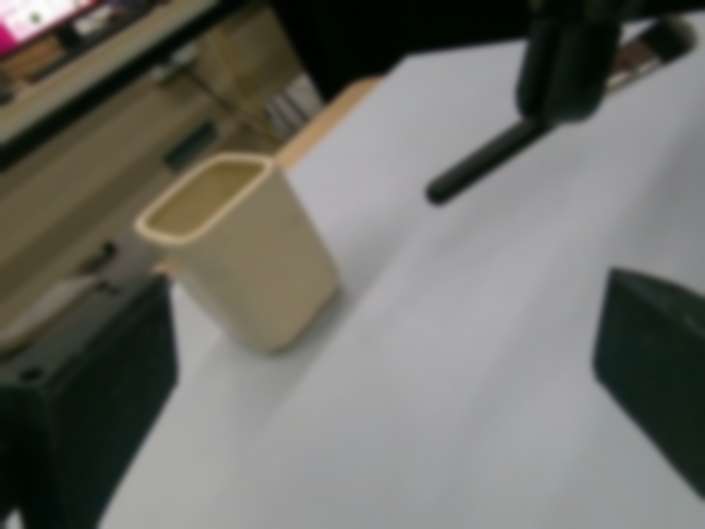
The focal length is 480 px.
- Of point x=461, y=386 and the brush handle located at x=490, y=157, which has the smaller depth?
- the brush handle located at x=490, y=157
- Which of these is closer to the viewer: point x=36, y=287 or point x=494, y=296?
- point x=494, y=296
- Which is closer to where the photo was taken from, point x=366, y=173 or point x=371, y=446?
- point x=371, y=446
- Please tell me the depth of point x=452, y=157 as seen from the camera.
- roughly 41.2 cm
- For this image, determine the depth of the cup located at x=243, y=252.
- roughly 27.0 cm
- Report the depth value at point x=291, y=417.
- roughly 27.7 cm
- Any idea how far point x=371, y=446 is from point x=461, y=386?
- roughly 5.6 cm
